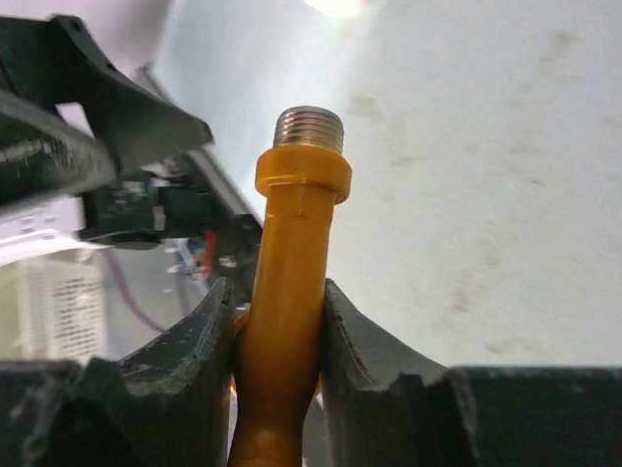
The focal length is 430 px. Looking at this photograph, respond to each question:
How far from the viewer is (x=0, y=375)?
33 millimetres

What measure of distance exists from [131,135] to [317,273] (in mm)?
191

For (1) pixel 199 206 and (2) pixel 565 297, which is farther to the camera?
(1) pixel 199 206

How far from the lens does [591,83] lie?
251 mm

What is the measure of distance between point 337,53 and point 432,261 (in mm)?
199

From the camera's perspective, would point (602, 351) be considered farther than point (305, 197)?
Yes

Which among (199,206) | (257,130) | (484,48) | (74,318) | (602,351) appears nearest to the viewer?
(602,351)

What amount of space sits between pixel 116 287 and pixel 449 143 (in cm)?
66.6

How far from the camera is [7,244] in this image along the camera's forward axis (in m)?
0.427

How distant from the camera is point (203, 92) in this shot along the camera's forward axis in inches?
21.20

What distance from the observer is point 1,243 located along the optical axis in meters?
0.427

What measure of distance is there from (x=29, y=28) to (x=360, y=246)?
0.908 ft

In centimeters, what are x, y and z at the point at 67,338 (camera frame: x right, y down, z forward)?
(-45.7, 19.6, 76.5)

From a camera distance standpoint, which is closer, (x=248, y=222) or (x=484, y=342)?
(x=484, y=342)

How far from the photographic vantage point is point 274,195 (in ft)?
0.375

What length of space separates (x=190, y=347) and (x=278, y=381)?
0.025 metres

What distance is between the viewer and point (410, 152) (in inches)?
13.12

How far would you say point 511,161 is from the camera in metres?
0.282

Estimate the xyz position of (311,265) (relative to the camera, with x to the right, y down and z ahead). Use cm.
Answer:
(0.0, 0.8, 11.0)

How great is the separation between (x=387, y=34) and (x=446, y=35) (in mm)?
51

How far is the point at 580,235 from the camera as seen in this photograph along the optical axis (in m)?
0.257

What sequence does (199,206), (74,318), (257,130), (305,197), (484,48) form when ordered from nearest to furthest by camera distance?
(305,197)
(484,48)
(257,130)
(199,206)
(74,318)

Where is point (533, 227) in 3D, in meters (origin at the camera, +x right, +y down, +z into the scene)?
(0.137, -0.004, 0.274)
